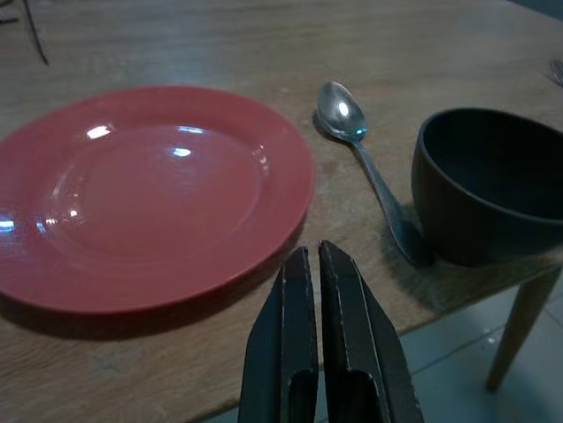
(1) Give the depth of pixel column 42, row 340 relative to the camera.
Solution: That's 16.9 cm.
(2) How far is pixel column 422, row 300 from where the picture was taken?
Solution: Around 19.9 cm.
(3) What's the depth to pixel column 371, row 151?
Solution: Pixel column 371, row 151 sits about 29.1 cm away.
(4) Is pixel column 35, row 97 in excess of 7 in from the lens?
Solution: Yes
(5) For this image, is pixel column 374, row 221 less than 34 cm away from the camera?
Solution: Yes
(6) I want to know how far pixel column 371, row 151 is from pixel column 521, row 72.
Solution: That's roughly 27.1 cm.
